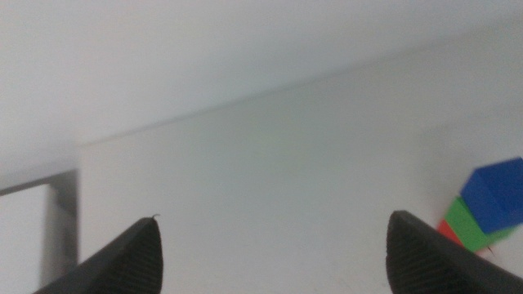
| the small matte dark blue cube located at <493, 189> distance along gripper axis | 0.216m. |
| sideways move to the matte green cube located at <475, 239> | 0.228m to the right. |
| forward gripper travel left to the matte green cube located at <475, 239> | 0.240m. |
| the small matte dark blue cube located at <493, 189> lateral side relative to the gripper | Right. |
